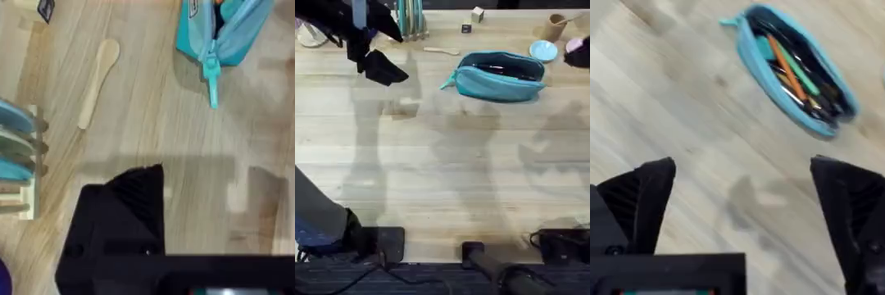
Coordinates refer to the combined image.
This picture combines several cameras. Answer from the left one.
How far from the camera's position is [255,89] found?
33.4 centimetres

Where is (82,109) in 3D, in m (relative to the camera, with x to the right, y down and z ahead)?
(-0.074, -0.044, 0.349)

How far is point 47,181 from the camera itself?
346 mm

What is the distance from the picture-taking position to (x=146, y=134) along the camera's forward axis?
0.34 metres

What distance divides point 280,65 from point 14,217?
0.35 meters

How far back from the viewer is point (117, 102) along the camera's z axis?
13.74 inches

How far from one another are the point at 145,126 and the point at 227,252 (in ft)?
0.54

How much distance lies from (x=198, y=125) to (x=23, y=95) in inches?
8.20

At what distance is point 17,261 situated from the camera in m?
0.34

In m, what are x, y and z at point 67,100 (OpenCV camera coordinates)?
(-0.093, -0.055, 0.356)

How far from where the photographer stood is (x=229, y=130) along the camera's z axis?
0.33 meters

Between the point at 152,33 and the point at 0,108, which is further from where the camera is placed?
the point at 152,33

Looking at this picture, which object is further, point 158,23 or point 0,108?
point 158,23

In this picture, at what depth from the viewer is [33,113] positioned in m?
0.34

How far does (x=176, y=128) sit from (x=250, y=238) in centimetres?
14.4

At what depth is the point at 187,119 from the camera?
33.8cm

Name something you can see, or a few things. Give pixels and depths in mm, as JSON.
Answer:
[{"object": "wooden rack", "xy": [30, 197], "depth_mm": 329}]
